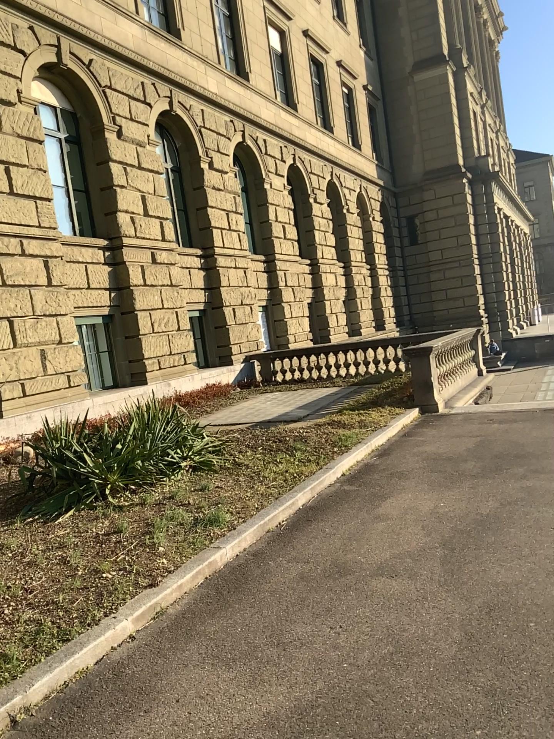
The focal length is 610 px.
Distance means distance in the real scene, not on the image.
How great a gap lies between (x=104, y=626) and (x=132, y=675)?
528 mm

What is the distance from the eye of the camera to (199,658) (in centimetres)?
301

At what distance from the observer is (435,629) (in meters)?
3.01

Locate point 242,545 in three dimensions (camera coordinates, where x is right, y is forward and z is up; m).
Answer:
(-0.24, 4.47, -1.35)

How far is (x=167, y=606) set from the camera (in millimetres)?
3611

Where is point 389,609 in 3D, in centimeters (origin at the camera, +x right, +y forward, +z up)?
(61, 329, -133)

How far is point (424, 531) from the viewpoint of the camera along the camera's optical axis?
438 centimetres

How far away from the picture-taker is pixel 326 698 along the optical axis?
8.39 ft

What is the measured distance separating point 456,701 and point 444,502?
8.37 feet

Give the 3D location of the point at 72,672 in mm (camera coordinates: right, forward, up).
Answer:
(-987, 2967, -1508)

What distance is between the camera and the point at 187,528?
15.5ft

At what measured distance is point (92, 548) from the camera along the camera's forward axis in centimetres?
440

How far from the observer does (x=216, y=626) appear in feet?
10.9

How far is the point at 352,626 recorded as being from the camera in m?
3.15
